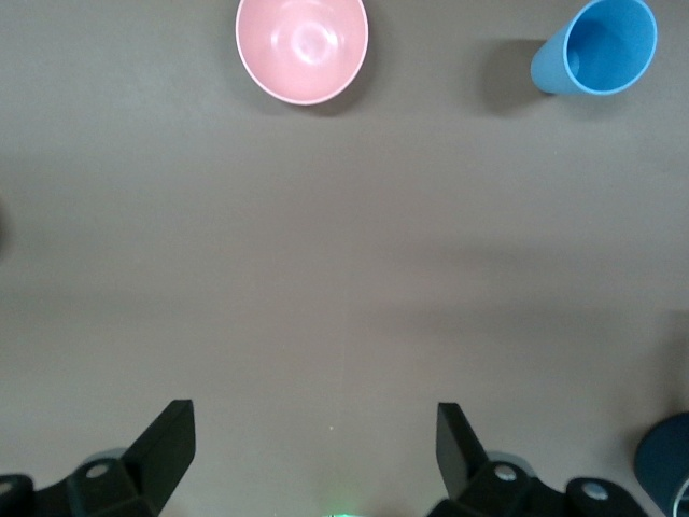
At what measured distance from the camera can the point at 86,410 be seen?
0.601 meters

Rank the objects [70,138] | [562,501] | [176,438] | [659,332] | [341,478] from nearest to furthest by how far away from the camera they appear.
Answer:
[562,501] < [176,438] < [70,138] < [659,332] < [341,478]

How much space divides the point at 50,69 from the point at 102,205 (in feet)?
0.534

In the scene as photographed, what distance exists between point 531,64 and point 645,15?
11.6 centimetres

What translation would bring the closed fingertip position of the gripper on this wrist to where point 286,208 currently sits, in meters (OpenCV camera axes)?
(-0.064, -0.124, 0.355)

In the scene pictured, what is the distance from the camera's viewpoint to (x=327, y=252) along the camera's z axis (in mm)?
532

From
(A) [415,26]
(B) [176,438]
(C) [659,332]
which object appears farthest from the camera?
(C) [659,332]

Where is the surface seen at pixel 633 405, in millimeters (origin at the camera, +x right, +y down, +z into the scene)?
(405, 206, 584)

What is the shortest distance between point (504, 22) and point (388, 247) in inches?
11.30

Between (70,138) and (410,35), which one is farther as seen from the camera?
(70,138)

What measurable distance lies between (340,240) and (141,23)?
0.337m

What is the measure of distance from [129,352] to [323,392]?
0.903ft

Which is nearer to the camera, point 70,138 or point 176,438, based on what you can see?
point 176,438

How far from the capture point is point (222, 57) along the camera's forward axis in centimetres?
47.5

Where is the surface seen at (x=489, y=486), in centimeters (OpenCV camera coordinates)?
(3.4, 5.4, 9.9)

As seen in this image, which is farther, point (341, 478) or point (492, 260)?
point (341, 478)

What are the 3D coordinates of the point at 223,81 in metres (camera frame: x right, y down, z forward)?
(-0.144, -0.208, 0.482)

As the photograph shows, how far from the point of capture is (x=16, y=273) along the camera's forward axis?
54.7cm

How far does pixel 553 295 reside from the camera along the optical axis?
0.543 metres

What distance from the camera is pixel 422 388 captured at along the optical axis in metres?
0.582

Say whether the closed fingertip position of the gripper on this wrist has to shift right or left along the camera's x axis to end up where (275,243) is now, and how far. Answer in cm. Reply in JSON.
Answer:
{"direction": "left", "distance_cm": 8.1}

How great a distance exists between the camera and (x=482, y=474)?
10.5 centimetres

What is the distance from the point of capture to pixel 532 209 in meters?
0.515

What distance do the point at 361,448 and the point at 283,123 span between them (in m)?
0.465

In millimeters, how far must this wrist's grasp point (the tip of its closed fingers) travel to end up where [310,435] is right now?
485

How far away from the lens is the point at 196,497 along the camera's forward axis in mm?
639

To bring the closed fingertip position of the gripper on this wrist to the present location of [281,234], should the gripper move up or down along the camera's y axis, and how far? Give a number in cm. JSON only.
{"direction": "up", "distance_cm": 9.3}
